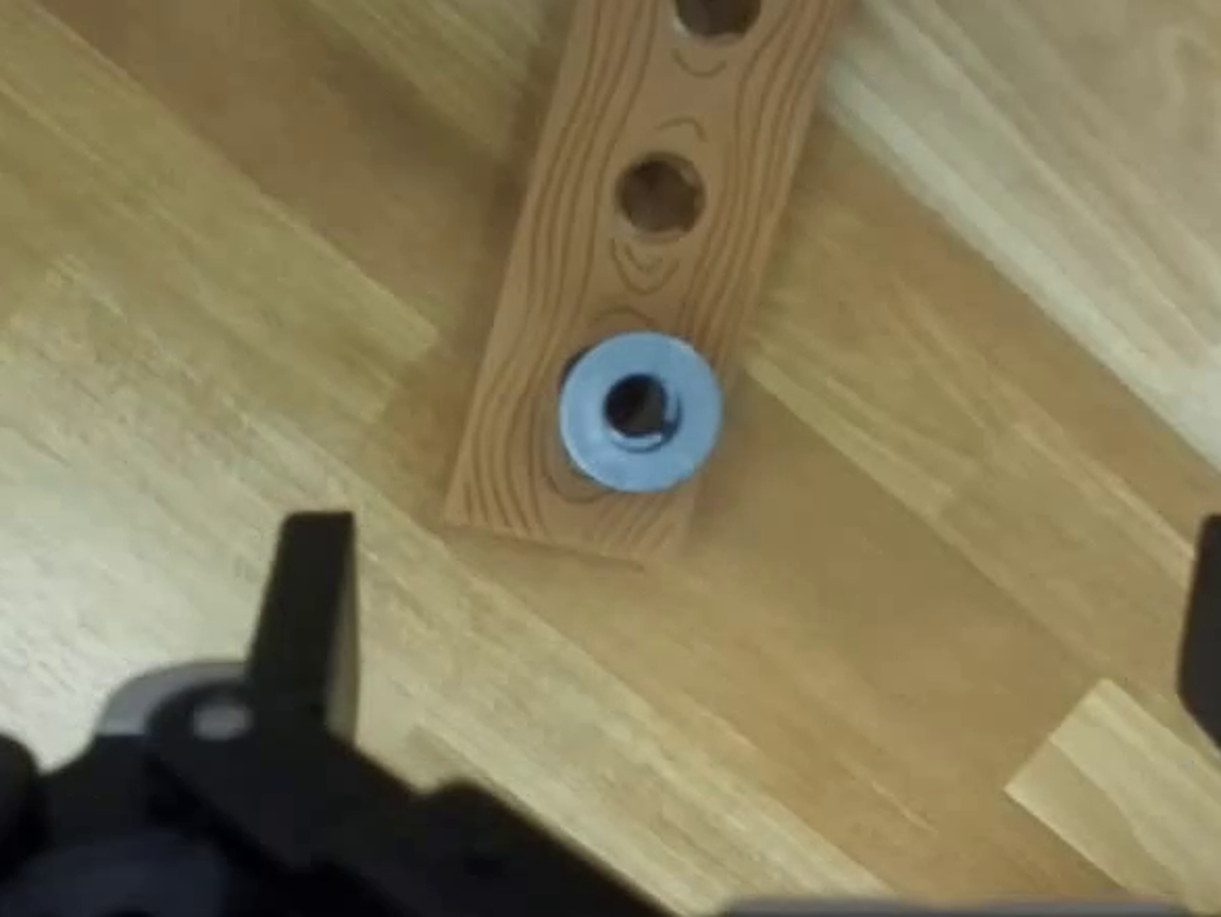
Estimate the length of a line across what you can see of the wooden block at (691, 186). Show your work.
Real span ≈ 4.1 cm
Edge pixels: (533, 147), (784, 210)
Span in pixels = √((784 - 533)² + (210 - 147)²) = 259 px
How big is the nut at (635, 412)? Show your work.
Real span ≈ 2.6 cm
Edge pixels: (559, 412), (721, 412)
Span in pixels = 721 - 559 = 162 px
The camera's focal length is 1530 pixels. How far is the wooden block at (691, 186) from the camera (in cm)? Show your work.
Distance = focal length · real span / span in pixels = 1530 · 4.1 / 259 = 24.2 cm
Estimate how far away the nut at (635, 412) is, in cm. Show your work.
Distance = focal length · real span / span in pixels = 1530 · 2.6 / 162 = 24.6 cm
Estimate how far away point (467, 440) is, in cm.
24.3
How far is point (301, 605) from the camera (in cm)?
13.4
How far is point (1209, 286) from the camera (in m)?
0.256
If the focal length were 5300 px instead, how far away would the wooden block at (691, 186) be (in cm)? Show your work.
Distance = focal length · real span / span in pixels = 5300 · 4.1 / 259 = 83.9 cm
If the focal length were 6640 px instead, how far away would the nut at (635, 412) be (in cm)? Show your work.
Distance = focal length · real span / span in pixels = 6640 · 2.6 / 162 = 106.6 cm
